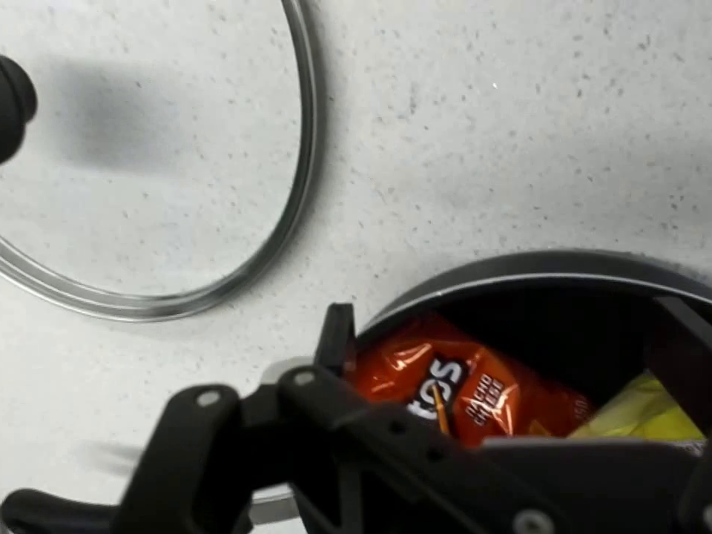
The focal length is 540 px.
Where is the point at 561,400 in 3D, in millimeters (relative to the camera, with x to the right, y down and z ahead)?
(106, 69, 272)

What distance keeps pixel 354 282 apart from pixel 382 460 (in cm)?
22.0

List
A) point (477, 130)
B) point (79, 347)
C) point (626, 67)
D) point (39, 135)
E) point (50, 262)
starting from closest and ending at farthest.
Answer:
point (626, 67), point (477, 130), point (39, 135), point (50, 262), point (79, 347)

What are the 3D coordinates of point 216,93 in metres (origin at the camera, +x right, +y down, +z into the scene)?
(-0.069, -0.087, 0.278)

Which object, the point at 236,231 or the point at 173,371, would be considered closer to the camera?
the point at 236,231

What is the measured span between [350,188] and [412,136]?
0.043m

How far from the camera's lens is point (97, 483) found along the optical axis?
457mm

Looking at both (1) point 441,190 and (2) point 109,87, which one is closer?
(1) point 441,190

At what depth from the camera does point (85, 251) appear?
1.145 feet

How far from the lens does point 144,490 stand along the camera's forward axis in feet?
0.281

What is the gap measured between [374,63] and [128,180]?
158mm

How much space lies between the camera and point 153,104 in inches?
11.43

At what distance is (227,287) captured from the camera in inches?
12.78

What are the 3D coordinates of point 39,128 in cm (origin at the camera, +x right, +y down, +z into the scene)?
(-17.6, -7.8, 31.7)

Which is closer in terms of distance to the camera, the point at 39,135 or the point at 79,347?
the point at 39,135

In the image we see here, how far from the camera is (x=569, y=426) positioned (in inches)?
10.52

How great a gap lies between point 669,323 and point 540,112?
12.8cm

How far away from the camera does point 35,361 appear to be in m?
0.410

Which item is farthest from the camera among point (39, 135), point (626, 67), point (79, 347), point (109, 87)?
point (79, 347)

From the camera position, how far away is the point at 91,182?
1.064 feet

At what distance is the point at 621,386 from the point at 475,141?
0.152 m

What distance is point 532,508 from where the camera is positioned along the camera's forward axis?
0.069 m

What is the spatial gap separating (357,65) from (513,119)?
0.076m
